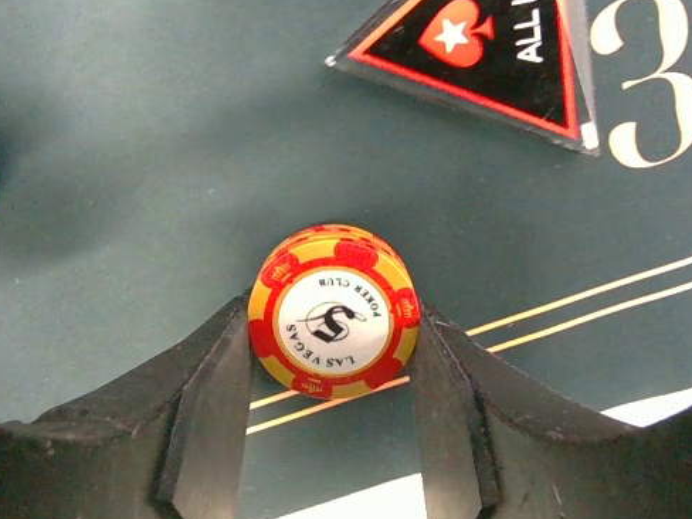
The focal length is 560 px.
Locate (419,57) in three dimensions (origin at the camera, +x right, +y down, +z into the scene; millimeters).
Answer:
(17, -47, 128)

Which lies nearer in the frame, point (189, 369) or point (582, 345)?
point (189, 369)

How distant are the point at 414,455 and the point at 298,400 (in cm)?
4.0

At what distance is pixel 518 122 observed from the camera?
0.135 meters

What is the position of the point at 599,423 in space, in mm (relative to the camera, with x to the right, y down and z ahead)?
(32, 21, 71)

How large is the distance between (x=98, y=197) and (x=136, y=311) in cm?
3.1

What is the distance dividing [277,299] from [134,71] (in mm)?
64

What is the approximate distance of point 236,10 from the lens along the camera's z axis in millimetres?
128

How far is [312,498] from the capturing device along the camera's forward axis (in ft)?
0.565

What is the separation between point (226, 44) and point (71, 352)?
0.299 ft

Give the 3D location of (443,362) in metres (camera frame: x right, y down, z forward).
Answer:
(0.018, 0.019, 0.102)

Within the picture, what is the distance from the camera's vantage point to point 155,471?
0.067 metres

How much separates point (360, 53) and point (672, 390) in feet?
0.448

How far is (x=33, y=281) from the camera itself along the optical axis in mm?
144

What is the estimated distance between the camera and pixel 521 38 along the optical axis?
12.8 cm

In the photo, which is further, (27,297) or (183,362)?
(27,297)

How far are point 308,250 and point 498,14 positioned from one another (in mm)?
70

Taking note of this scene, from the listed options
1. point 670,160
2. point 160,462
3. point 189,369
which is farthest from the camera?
point 670,160

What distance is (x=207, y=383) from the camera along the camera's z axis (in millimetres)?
91

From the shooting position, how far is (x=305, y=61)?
13.3 cm

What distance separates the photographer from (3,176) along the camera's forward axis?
0.135 m

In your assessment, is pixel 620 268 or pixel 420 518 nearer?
pixel 620 268

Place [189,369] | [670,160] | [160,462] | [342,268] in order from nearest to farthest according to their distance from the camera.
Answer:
[160,462]
[189,369]
[342,268]
[670,160]
